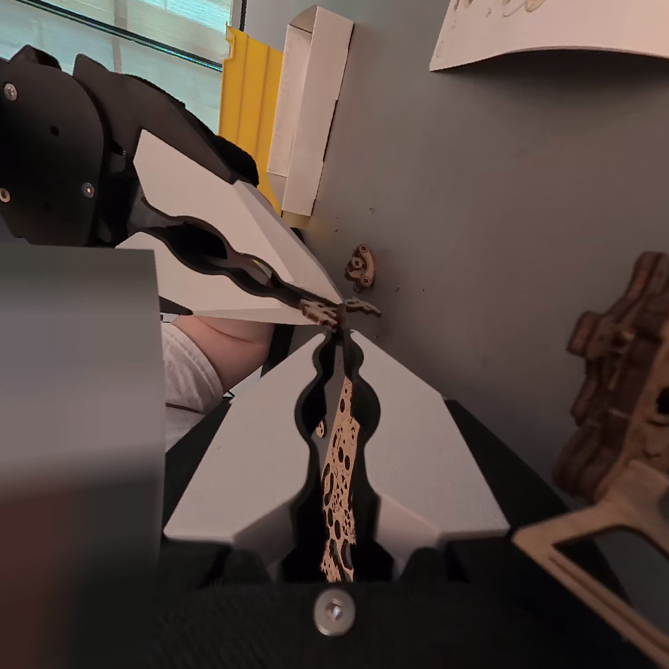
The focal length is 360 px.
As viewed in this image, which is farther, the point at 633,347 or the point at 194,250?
the point at 194,250

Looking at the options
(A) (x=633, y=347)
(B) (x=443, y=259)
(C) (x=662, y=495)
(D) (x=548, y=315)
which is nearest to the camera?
(A) (x=633, y=347)

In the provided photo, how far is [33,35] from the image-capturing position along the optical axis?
222.7 centimetres

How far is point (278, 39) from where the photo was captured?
2403 mm

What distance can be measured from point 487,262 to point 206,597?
0.140 m

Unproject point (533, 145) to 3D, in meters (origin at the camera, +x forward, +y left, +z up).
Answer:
(0.130, -0.070, 0.065)

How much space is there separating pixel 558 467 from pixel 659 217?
3.17 inches

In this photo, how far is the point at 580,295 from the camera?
105 mm

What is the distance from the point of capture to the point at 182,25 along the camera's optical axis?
234.4 centimetres

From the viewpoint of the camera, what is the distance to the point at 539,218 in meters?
0.123

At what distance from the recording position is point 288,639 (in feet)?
0.145

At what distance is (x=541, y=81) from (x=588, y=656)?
161 mm

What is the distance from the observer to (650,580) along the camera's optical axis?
0.258ft

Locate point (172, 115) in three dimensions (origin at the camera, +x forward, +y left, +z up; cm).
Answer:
(14.4, 6.1, 8.2)

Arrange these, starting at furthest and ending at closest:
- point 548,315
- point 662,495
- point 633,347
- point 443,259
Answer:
point 443,259 > point 548,315 > point 662,495 > point 633,347

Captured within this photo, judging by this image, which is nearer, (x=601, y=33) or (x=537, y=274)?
(x=601, y=33)

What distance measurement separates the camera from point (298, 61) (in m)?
0.485

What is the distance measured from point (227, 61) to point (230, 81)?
0.019 metres

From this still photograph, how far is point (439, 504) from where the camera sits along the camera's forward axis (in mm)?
66

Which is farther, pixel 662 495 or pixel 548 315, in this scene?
pixel 548 315

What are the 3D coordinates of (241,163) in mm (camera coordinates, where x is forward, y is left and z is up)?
(175, 43, 78)

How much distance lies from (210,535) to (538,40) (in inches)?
6.14

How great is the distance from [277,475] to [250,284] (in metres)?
0.104
